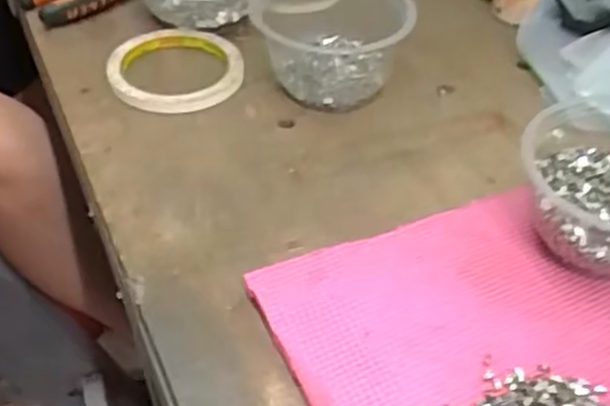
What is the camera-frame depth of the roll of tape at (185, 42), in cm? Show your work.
Edges: (105, 71), (244, 71)
Physical span parallel to the image plane: about 10.5 cm
Apparent span = 244 - 105 = 139 px
Focal length: about 760 px
Distance from the camera = focal length * physical span / apparent span = 760 * 10.5 / 139 = 57.4 cm
